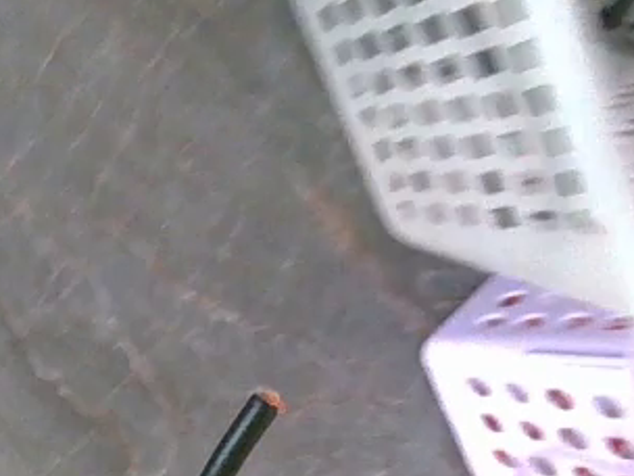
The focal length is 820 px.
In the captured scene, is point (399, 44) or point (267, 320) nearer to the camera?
point (399, 44)

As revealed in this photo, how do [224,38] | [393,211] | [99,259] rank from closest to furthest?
[99,259], [224,38], [393,211]

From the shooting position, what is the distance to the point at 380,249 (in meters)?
0.285

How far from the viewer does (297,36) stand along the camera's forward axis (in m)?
0.264

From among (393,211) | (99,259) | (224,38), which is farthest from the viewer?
(393,211)

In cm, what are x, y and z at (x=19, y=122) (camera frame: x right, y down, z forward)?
(-7.4, -2.9, 20.0)

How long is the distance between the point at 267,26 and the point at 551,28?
11.0cm

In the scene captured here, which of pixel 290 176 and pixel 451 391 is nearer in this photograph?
pixel 290 176

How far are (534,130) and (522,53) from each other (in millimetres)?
29

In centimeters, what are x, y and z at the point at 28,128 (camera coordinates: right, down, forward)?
(-7.3, -2.8, 20.2)

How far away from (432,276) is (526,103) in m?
0.116

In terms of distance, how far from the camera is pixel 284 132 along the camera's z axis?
259mm

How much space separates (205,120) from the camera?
23.9 centimetres

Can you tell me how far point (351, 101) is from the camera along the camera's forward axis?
0.256 meters

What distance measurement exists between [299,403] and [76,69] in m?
0.121

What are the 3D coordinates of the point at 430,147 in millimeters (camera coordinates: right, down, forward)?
(30, -24, 235)

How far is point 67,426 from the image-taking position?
0.204 meters

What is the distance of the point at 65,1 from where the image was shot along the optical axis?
0.691 ft

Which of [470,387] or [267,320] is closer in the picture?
[267,320]

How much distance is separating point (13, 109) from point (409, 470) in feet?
0.594

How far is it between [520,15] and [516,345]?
124mm

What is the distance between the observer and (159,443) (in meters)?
0.222

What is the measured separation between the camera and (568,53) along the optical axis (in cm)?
16.9
